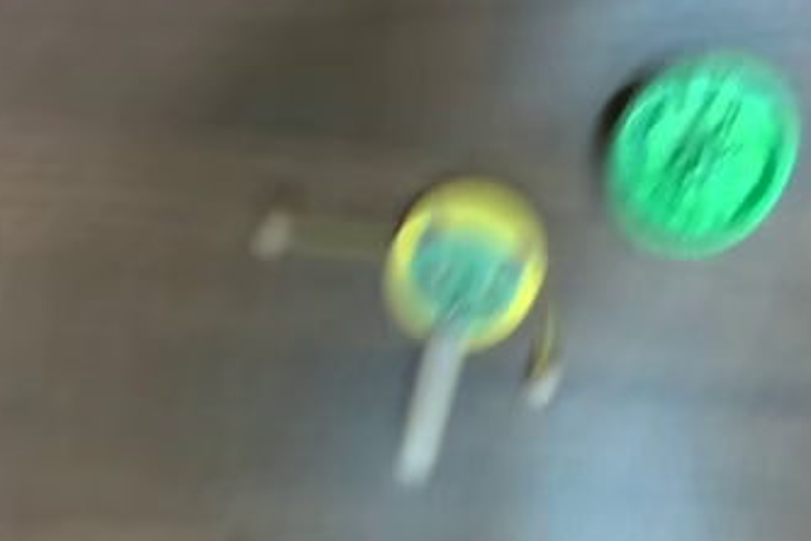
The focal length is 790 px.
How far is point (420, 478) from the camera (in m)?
0.311
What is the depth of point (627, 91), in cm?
24.0
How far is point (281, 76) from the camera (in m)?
0.247
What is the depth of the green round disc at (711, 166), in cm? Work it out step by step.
Real size ≈ 5.3 cm
Edges: (653, 78), (753, 228)
Size in pixels = sqrt((753 - 653)^2 + (228 - 78)^2) = 180 px
Distance from the camera = focal length * real size / size in pixels = 790 * 5.3 / 180 = 23.3 cm
